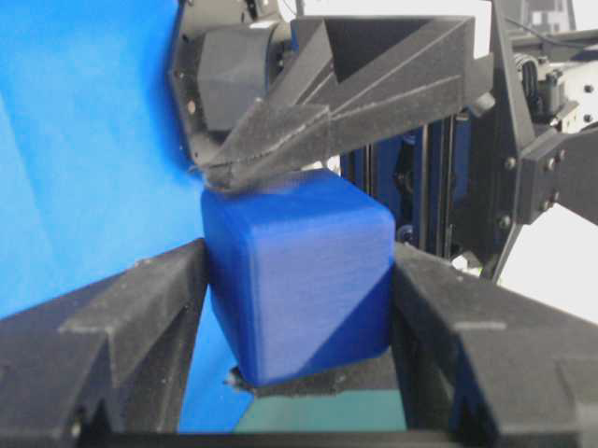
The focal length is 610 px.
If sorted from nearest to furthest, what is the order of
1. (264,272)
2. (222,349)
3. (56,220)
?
(264,272), (56,220), (222,349)

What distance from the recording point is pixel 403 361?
131 millimetres

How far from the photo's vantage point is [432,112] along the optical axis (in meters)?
0.17

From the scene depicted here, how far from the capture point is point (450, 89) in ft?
0.55

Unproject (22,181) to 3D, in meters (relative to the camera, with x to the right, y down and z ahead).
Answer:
(-0.183, -0.034, 0.408)

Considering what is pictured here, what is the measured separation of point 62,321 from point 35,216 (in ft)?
1.17

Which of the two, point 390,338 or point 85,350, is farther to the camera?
point 390,338

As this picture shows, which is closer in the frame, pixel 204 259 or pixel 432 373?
pixel 432 373

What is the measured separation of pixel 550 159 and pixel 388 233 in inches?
4.11

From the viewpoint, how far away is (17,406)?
7.8 centimetres

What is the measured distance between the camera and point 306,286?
0.13m

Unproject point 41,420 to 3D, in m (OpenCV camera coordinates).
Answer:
(-0.033, 0.024, 0.078)

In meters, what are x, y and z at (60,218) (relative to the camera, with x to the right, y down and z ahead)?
(-0.170, -0.010, 0.441)

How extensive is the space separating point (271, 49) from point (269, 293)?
0.47m

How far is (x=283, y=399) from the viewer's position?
0.74m

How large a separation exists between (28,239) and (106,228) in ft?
0.26

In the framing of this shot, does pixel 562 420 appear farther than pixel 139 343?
No

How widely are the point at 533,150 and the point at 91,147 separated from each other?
355 millimetres

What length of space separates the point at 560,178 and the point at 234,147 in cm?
13.6

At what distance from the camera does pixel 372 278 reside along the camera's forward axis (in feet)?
0.45

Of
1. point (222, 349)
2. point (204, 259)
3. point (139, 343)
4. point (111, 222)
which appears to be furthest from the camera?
point (222, 349)

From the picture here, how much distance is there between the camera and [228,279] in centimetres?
13.8

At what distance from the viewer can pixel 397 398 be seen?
73.3 cm
